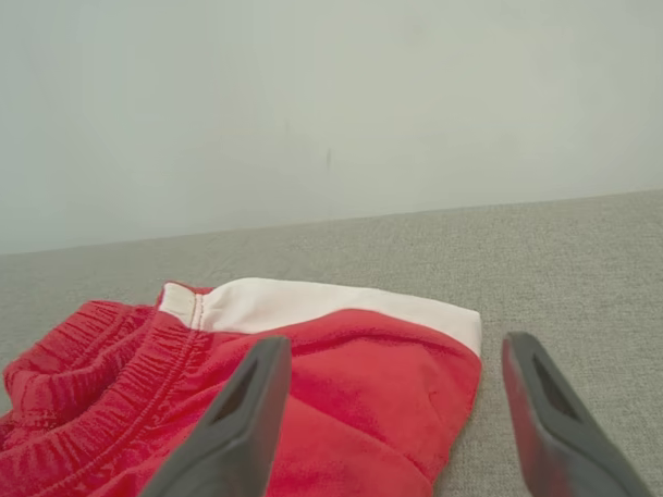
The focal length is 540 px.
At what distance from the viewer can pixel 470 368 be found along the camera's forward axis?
0.198 m

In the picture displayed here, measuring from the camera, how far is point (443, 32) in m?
0.488

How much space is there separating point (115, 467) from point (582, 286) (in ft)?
0.740

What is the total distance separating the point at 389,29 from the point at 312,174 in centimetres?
15.5

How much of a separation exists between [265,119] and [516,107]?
0.796ft

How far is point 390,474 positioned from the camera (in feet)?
0.495

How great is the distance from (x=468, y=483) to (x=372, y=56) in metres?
0.423

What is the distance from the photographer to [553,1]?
45.6 cm

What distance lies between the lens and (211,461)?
7.9 centimetres

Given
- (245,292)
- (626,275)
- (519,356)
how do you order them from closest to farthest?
1. (519,356)
2. (245,292)
3. (626,275)

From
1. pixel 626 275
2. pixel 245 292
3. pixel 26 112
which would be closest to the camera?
pixel 245 292

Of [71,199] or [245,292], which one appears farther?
[71,199]

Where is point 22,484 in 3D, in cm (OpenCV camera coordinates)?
(-9.0, 6.9, 15.8)

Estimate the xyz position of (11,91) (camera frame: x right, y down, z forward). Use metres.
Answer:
(-0.320, -0.155, 0.616)

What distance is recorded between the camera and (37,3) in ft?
1.867

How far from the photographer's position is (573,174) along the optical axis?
505mm

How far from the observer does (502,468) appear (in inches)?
6.93

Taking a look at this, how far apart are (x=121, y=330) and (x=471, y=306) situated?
0.161 meters

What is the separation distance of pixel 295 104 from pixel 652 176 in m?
0.352

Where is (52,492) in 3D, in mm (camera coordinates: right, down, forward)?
(-84, 73, 162)

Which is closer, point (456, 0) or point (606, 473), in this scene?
point (606, 473)

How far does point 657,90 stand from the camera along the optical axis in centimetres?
45.8

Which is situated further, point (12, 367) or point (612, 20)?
point (612, 20)
